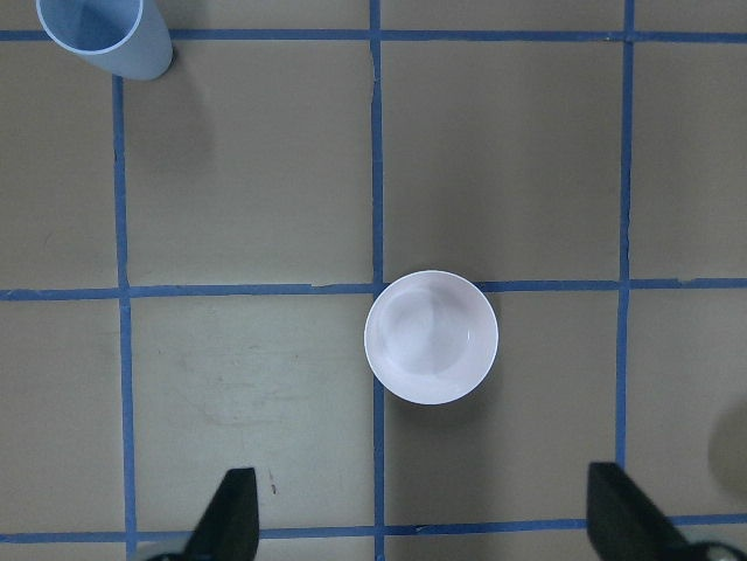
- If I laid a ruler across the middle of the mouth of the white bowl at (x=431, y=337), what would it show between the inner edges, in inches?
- 4.3 in.
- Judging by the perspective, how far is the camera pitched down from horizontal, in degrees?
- 87 degrees.
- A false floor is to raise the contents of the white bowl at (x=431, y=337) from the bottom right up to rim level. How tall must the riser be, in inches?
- 1.5 in.
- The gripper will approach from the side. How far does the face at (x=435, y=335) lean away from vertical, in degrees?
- 88 degrees.
